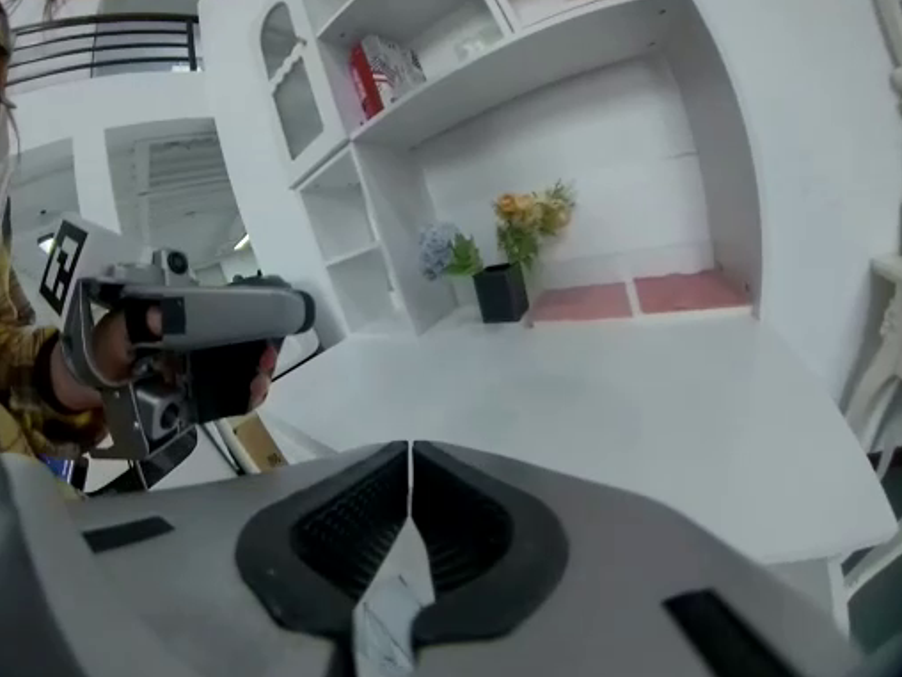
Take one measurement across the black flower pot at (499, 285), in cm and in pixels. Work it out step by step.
Real size ≈ 10.1 cm
Edge pixels: (479, 298), (524, 289)
Size in the image = √((524 − 479)² + (298 − 289)²) = 46 px
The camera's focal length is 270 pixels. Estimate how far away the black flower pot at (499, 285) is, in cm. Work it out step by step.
Distance from the camera = focal length × real size / size in the image = 270 × 10.1 / 46 = 59.3 cm
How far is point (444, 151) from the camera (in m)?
0.680
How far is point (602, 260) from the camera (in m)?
0.549
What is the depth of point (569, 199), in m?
0.466
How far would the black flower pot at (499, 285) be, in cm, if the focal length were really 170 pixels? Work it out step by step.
Distance from the camera = focal length × real size / size in the image = 170 × 10.1 / 46 = 37.3 cm
